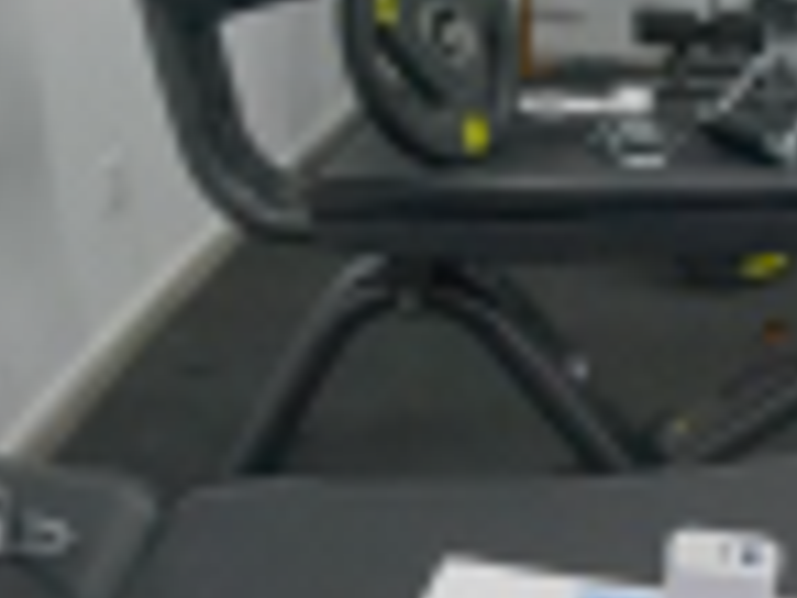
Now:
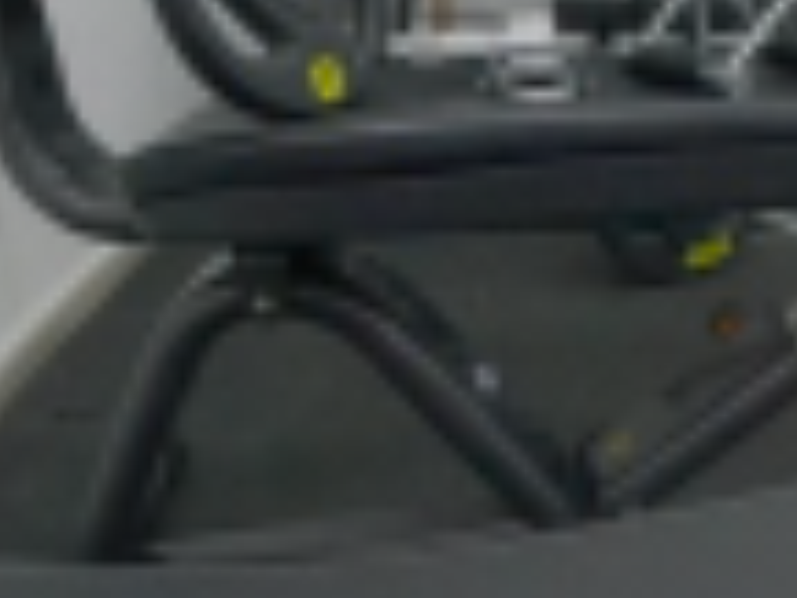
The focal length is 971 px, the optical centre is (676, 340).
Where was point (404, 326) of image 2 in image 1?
[518, 324]
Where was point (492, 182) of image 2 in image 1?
[602, 226]
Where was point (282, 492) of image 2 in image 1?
[384, 451]
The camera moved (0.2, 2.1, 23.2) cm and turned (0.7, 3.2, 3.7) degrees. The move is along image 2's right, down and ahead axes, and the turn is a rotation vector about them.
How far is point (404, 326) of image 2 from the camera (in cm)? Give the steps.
Match in image 1: (518, 324)
Lens distortion: too large to triangulate
Depth: about 82.6 cm
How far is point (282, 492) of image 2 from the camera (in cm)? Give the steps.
Match in image 1: (384, 451)
Lens distortion: too large to triangulate
Depth: about 126.8 cm
